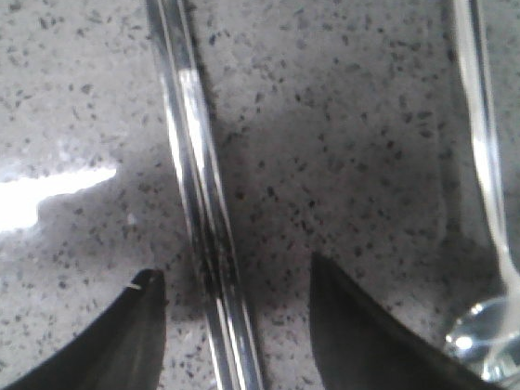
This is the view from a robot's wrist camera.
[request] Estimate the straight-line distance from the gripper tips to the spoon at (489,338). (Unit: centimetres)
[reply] 8.3 centimetres
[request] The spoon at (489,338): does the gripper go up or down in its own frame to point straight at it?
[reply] down
